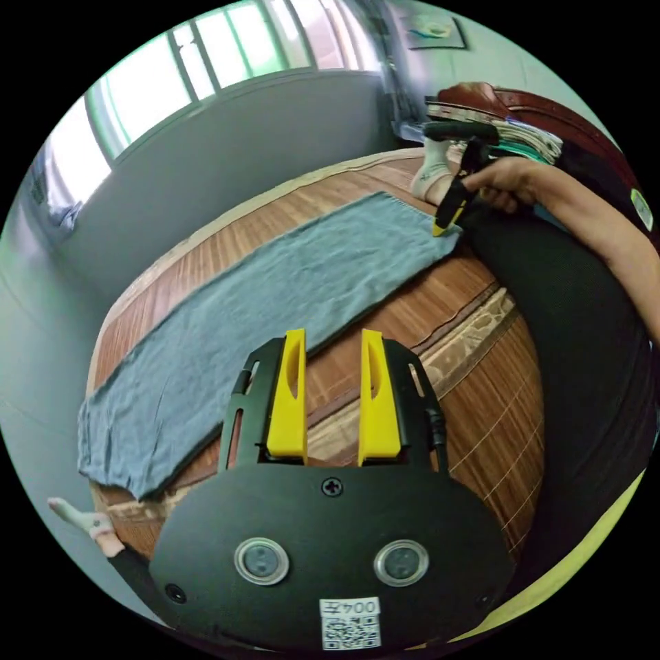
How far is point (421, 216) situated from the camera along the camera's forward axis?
0.400m

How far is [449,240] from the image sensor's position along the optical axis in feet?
1.064
